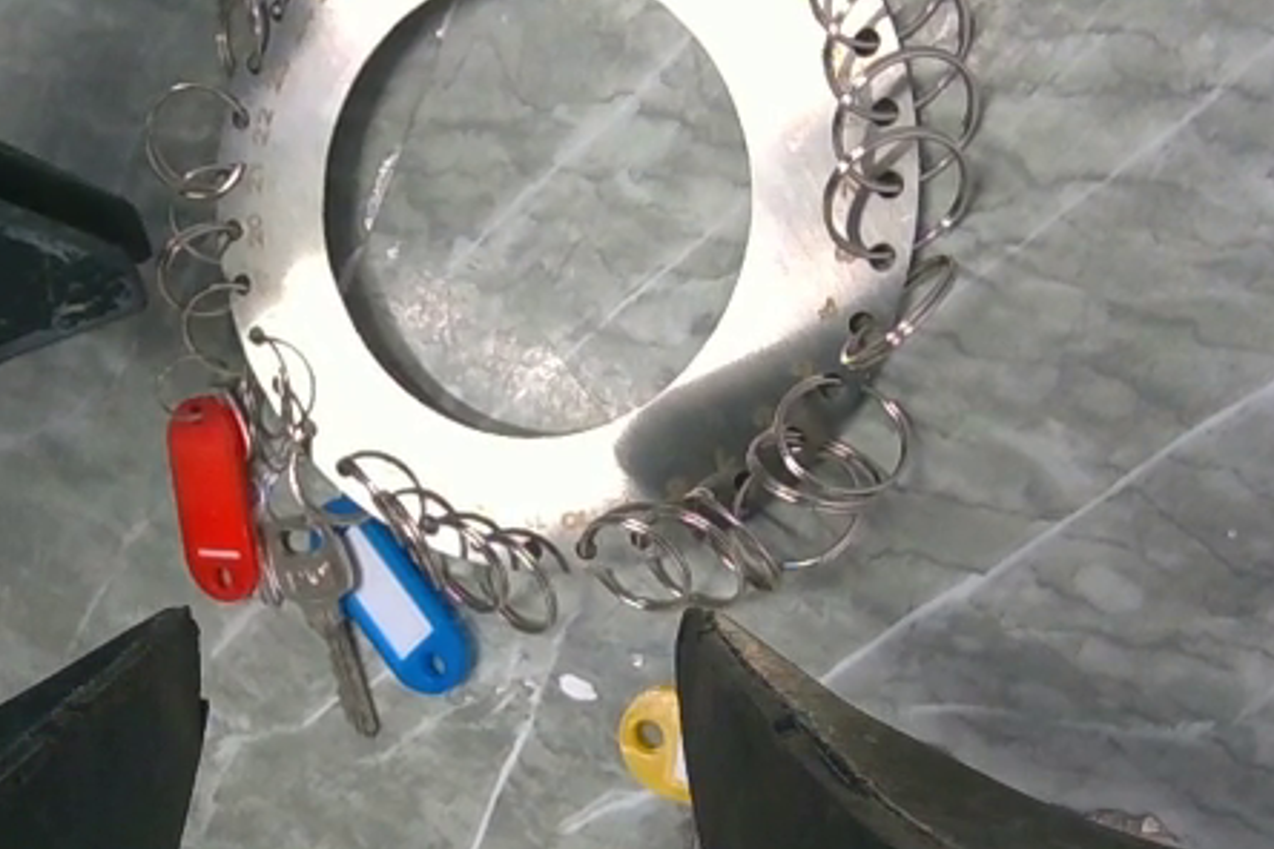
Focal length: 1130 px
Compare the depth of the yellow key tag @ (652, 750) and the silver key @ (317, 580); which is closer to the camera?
The yellow key tag
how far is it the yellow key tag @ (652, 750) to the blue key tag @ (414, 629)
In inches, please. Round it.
2 inches
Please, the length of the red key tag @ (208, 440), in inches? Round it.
2 inches
